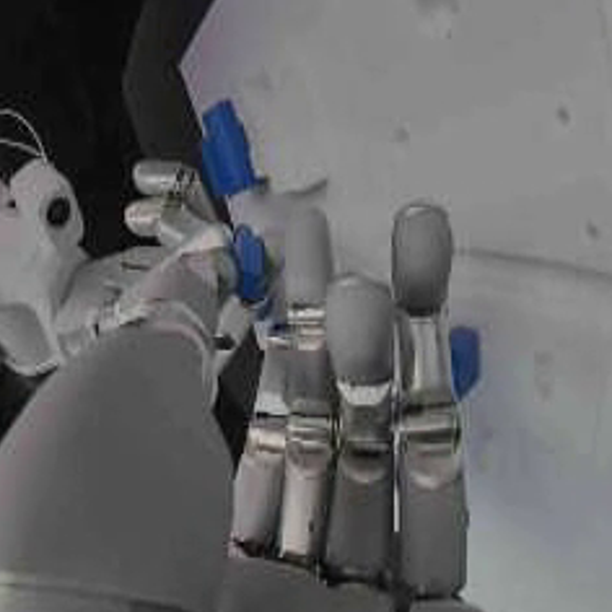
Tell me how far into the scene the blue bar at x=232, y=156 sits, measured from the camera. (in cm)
25.5 cm.
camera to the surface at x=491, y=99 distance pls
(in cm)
11.4 cm.
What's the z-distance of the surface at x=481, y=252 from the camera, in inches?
5.8 in.
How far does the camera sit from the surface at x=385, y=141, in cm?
16.6 cm.
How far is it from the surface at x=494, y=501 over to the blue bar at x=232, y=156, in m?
0.256 m.
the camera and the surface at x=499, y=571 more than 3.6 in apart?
Yes.
